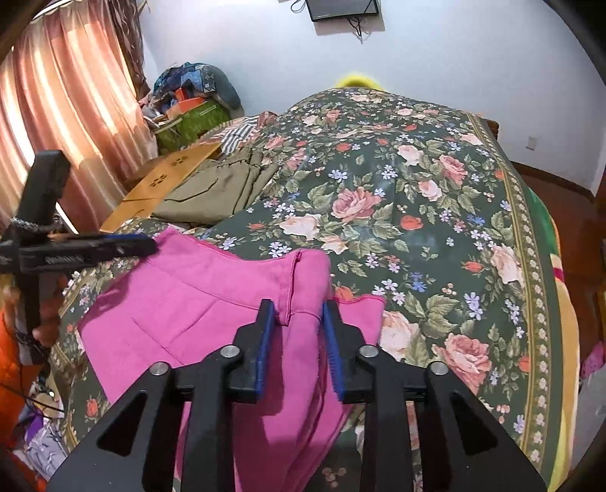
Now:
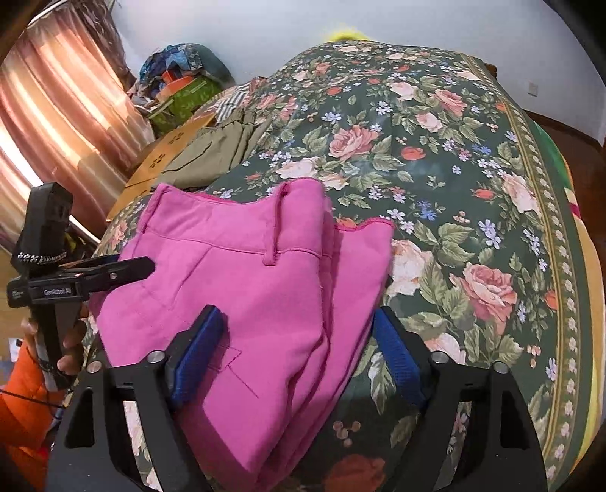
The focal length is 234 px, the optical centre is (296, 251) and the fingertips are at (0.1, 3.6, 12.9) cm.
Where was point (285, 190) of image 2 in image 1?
[298, 258]
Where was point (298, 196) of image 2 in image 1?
[308, 266]
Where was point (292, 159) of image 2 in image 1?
[296, 213]
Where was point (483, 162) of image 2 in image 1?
[476, 233]
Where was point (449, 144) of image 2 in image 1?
[446, 214]
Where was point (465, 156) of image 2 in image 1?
[460, 227]
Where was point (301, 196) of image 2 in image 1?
[311, 267]
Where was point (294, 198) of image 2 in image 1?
[305, 268]
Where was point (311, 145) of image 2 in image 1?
[315, 201]
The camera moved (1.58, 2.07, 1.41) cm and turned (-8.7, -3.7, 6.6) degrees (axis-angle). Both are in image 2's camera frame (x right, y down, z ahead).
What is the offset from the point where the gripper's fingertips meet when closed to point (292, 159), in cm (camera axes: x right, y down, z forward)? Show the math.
In image 1: (296, 213)
Lens distortion: too large to triangulate
Depth by eye: about 29.0 cm
Right of the camera: about -0.5 cm
Down from the camera: about -12.1 cm
From the fingertips = (right, down, depth) - fingertips = (-0.5, -12.1, 29.0) - (0.1, 3.6, 12.9) = (-0.6, -15.7, 16.1) cm
Is that point where the fingertips would close? no
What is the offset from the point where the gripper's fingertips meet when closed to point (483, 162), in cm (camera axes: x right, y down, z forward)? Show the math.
In image 1: (476, 233)
Lens distortion: too large to triangulate
Depth by eye: about 18.5 cm
Right of the camera: about 21.0 cm
Down from the camera: about -10.0 cm
From the fingertips = (right, down, depth) - fingertips = (21.0, -10.0, 18.5) - (0.1, 3.6, 12.9) = (20.9, -13.6, 5.6) cm
Is that point where the fingertips would close? no
